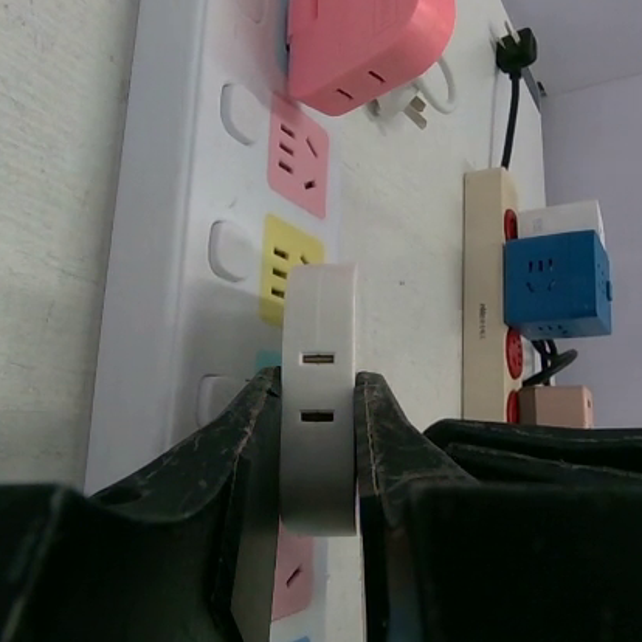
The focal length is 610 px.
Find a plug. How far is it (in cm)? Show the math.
Position in the image: (515, 47)
Edge pixels: (505, 72), (527, 28)
Size in pixels = √((527 − 505)² + (72 − 28)²) = 49 px
True size ≈ 4.4 cm
Depth = focal length × true size / size in pixels = 610 × 4.4 / 49 = 54.8 cm
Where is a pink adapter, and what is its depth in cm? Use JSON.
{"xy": [371, 22], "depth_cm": 16.9}
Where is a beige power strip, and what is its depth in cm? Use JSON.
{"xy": [490, 348], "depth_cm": 41.0}
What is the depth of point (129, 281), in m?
0.16
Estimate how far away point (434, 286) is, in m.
0.38
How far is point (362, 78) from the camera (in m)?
0.18
